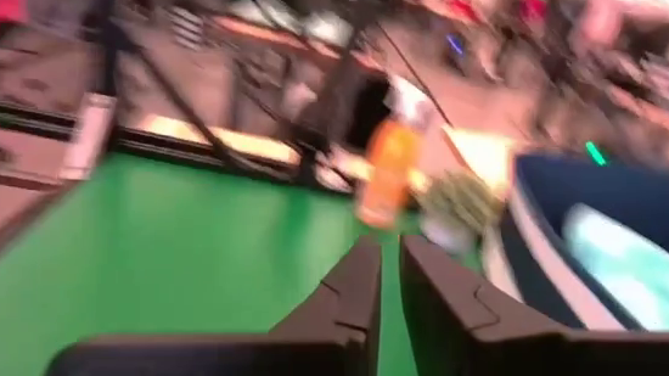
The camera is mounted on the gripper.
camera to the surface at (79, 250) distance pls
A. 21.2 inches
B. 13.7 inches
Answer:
A
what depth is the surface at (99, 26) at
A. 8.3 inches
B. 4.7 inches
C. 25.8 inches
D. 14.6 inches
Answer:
C
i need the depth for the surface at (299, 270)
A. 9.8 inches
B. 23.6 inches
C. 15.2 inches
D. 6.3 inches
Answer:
B
